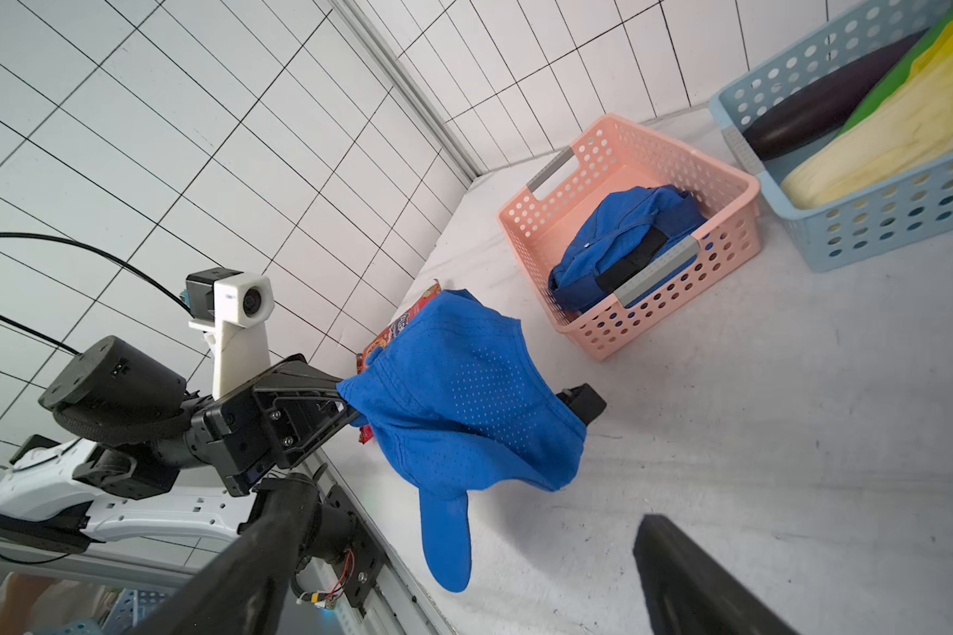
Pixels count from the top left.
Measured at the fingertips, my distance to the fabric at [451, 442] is 11 centimetres.
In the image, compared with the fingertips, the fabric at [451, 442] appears higher.
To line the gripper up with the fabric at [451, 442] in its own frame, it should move 1 centimetre to the left and 6 centimetres down.
